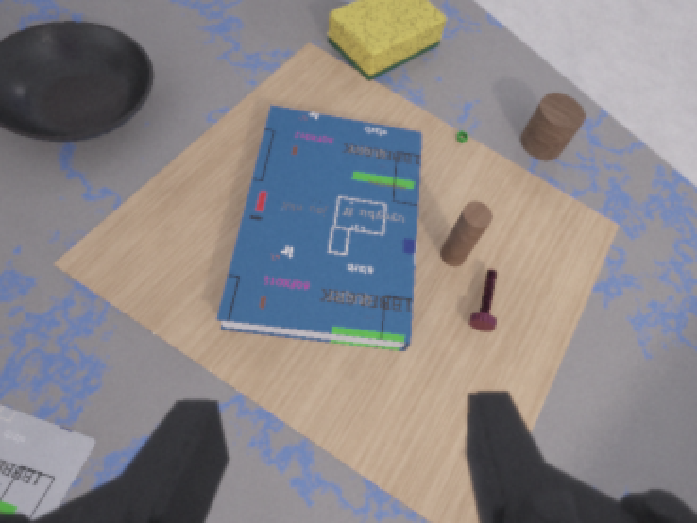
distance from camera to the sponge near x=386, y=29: 43.3 cm
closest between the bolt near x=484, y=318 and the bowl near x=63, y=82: the bolt
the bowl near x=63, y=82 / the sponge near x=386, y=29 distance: 26.4 cm
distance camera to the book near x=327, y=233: 35.1 cm
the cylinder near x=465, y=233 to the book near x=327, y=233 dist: 9.6 cm
